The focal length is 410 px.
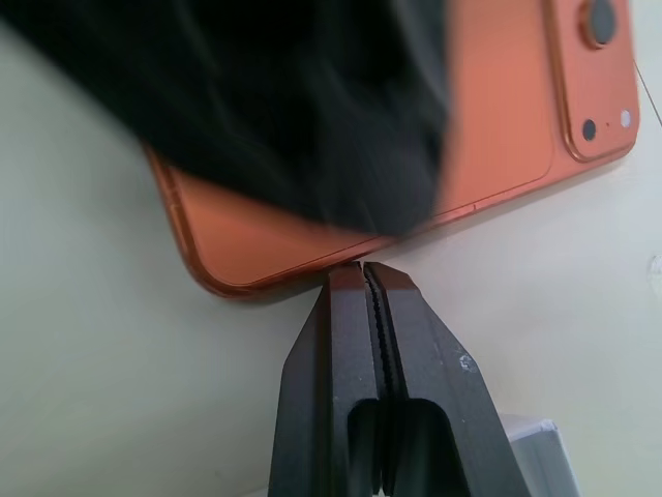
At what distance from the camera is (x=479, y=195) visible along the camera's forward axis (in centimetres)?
12.3

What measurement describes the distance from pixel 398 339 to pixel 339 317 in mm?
11

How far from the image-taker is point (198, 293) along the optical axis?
0.093 metres

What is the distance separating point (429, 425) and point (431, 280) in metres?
0.058

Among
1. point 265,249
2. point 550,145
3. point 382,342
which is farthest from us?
point 550,145

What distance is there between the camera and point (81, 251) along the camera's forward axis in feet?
0.292

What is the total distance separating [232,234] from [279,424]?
0.155 feet

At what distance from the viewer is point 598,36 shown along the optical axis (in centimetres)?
13.8

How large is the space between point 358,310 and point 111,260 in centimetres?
5.6

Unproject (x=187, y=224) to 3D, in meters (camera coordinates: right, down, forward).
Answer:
(-0.031, -0.005, 0.092)

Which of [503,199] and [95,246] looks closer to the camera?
[95,246]

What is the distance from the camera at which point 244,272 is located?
9.4 cm

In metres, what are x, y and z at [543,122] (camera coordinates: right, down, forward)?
(0.071, -0.041, 0.133)

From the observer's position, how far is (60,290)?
88 millimetres

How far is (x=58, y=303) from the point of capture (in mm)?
87

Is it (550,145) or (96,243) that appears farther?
(550,145)

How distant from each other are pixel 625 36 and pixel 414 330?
15.1cm

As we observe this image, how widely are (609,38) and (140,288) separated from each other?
0.169 m

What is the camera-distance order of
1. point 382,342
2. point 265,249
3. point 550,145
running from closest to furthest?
point 382,342, point 265,249, point 550,145

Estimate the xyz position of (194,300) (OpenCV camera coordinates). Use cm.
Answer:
(-3.0, 1.2, 9.2)

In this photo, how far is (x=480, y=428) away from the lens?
0.056 m

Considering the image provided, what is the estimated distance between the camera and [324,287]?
3.16 inches

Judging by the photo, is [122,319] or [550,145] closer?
[122,319]
